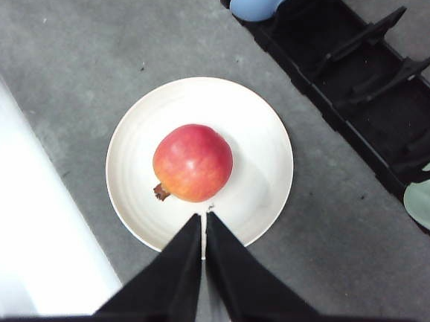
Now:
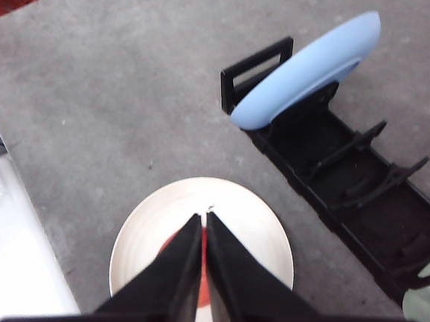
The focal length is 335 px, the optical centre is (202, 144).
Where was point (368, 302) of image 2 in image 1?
[368, 197]
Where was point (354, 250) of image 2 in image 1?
[357, 147]
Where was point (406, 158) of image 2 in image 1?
[421, 52]
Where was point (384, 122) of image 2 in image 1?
[402, 9]
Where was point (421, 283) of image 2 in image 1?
[425, 177]
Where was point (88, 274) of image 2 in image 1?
[85, 176]
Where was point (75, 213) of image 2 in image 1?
[66, 116]
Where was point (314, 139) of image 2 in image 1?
[322, 33]
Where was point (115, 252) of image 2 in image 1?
[110, 153]
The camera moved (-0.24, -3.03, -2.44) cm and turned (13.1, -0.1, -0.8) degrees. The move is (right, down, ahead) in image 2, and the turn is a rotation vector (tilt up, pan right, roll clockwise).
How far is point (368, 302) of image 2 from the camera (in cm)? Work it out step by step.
Same point in image 1: (368, 197)
Lens distortion: small
Without the rotation = (368, 197) rotated by (-13.1, 0.1, 0.8) degrees = (378, 283)
Shift in y = 283 - 302 = -19 px
Pixels from centre = 283 - 144 = 139 px
Depth = (focal length · move down - pixels from centre · move ahead) / shift = (335 · (-3.03) - 139 · (-2.44)) / (-19) = (-1015.05 - (-339.16)) / (-19) = -675.89 / (-19) = 35.6 cm
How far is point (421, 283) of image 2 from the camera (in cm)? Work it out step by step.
Same point in image 1: (425, 177)
Lens distortion: small
Without the rotation = (425, 177) rotated by (-13.1, 0.1, 0.8) degrees = (436, 261)
Shift in y = 261 - 283 = -22 px
Pixels from centre = 261 - 144 = 117 px
Depth = (focal length · move down - pixels from centre · move ahead) / shift = (335 · (-3.03) - 117 · (-2.44)) / (-22) = (-1015.05 - (-285.48)) / (-22) = -729.57 / (-22) = 33.2 cm
